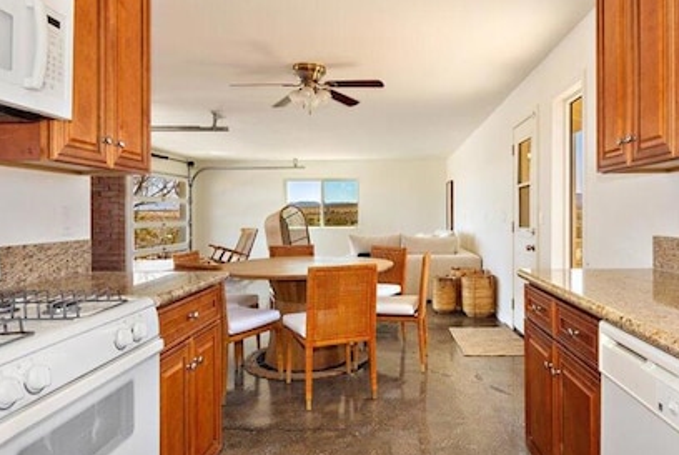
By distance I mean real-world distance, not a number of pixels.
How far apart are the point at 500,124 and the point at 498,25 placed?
8.07ft

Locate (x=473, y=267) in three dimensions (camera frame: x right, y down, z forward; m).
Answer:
(1.72, 0.50, 6.12)

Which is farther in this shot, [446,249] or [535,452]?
[446,249]

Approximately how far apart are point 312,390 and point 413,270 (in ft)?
9.50

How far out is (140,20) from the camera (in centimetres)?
217

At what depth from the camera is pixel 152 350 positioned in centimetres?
160

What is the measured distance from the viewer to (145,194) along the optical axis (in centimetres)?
941

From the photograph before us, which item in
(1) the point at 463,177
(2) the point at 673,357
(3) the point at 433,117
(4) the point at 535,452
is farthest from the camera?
(1) the point at 463,177

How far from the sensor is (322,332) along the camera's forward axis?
308 cm

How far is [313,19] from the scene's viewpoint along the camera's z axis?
298 centimetres

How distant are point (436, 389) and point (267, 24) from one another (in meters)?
2.60

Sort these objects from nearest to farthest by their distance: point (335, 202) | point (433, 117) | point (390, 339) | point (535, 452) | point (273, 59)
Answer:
point (535, 452) < point (273, 59) < point (390, 339) < point (433, 117) < point (335, 202)

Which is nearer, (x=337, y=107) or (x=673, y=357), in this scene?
(x=673, y=357)

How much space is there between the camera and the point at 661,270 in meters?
2.05

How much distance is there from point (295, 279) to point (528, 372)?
5.29 feet

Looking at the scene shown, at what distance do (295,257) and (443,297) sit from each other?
2019mm

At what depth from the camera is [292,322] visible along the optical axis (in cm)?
326

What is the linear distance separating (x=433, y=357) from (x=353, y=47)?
247 centimetres

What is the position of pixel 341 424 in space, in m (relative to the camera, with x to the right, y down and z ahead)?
(0.03, 1.10, 2.81)

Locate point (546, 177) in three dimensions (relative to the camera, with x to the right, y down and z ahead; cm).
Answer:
(160, -38, 363)

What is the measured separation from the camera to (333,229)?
34.4ft

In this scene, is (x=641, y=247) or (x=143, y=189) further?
(x=143, y=189)

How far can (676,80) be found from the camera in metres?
1.47
